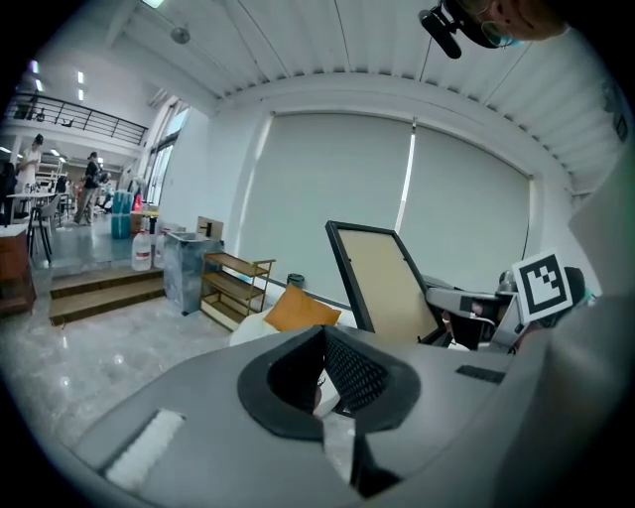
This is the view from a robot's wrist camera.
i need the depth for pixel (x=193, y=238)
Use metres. 1.40 meters
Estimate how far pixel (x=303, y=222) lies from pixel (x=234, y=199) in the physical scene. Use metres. 0.87 meters
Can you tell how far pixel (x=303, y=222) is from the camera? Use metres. 1.56 meters
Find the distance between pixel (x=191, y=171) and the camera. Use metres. 1.76 meters
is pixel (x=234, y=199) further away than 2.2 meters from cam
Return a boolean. false
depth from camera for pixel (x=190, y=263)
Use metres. 1.20 meters
